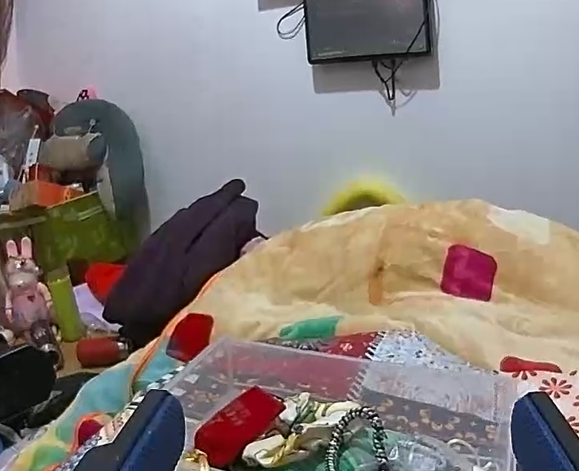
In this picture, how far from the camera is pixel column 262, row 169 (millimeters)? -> 1792
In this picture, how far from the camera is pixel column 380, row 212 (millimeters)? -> 884
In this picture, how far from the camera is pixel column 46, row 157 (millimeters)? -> 1837
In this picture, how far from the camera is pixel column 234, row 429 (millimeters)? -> 309
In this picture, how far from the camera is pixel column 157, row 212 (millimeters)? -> 2022
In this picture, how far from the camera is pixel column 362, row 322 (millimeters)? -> 649
